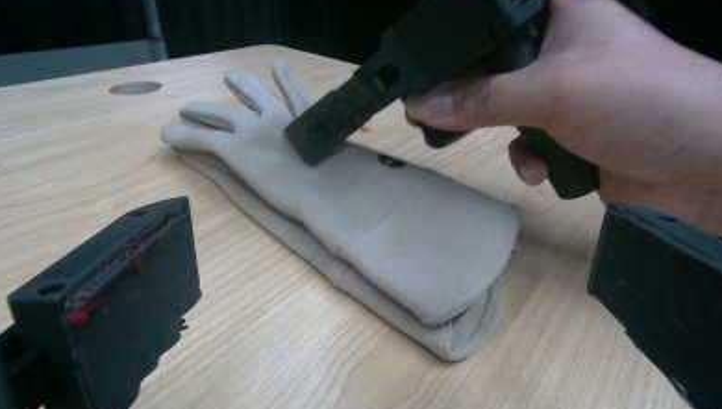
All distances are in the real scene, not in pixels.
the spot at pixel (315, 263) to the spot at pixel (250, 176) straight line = 65 mm
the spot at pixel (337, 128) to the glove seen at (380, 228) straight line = 53 mm
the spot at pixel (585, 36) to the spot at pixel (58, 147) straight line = 337 mm
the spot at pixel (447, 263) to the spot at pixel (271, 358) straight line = 79 mm
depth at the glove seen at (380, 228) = 186 mm
